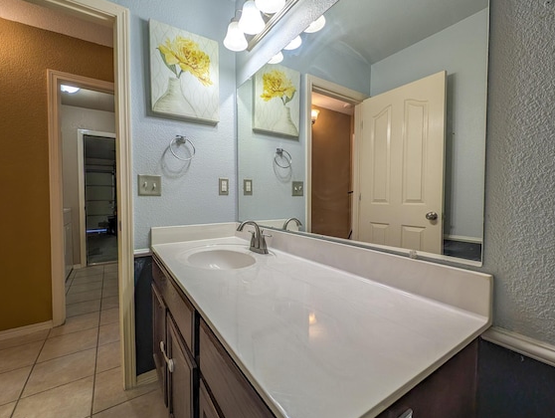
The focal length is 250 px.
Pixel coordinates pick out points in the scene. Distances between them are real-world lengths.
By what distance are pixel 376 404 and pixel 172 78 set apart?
1.58 meters

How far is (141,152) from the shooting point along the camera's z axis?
4.28 ft

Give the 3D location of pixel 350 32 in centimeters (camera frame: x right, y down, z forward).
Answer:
(28, -68, 97)

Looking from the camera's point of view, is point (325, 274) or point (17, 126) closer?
point (325, 274)

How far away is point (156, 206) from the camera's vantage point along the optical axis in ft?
4.48

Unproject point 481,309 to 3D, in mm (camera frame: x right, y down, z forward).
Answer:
(469, 230, 596)

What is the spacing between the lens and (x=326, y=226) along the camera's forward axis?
3.55 ft

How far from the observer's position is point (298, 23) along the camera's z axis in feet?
3.74

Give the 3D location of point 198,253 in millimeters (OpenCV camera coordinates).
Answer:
(-412, 229, 1270)

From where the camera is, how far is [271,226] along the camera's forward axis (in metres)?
1.40

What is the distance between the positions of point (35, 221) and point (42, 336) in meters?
0.86

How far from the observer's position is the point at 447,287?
0.65 meters

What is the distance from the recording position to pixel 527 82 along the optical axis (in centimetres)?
54

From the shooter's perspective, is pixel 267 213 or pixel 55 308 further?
pixel 55 308

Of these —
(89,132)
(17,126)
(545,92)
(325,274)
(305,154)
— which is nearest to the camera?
(545,92)

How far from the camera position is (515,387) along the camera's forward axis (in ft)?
1.85

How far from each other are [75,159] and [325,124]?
148 inches

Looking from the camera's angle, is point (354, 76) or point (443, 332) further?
point (354, 76)

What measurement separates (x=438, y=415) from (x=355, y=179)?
69 centimetres

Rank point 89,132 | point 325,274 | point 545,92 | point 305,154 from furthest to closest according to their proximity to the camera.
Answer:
point 89,132
point 305,154
point 325,274
point 545,92

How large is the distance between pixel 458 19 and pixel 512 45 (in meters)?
0.18

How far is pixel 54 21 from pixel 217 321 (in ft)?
8.13

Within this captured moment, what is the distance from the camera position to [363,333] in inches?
20.2
